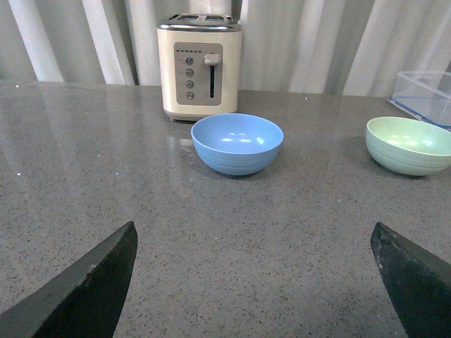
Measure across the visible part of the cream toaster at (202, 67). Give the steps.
Actual size ≈ 14.3 cm
Edges: (160, 67), (239, 67)
Size in the image = 239 - 160 = 79 px
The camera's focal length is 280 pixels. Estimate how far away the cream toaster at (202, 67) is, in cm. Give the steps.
Depth = focal length · actual size / size in the image = 280 · 14.3 / 79 = 50.7 cm
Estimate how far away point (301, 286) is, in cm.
26.0
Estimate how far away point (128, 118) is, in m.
0.58
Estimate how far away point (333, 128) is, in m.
0.58
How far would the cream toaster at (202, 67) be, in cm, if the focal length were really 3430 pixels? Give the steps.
Depth = focal length · actual size / size in the image = 3430 · 14.3 / 79 = 620.9 cm
